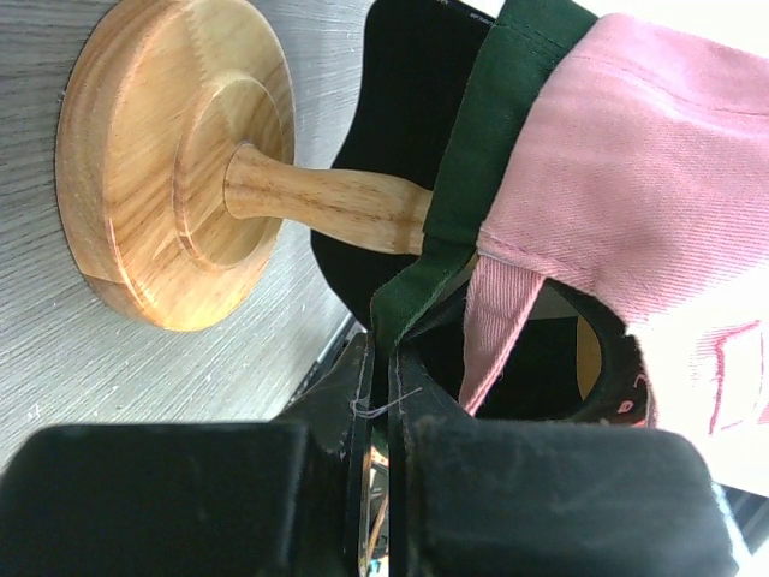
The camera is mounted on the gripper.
**distance from fingertips to the wooden stand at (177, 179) (cm)? A rough figure will do. Don't use digits.**
ten centimetres

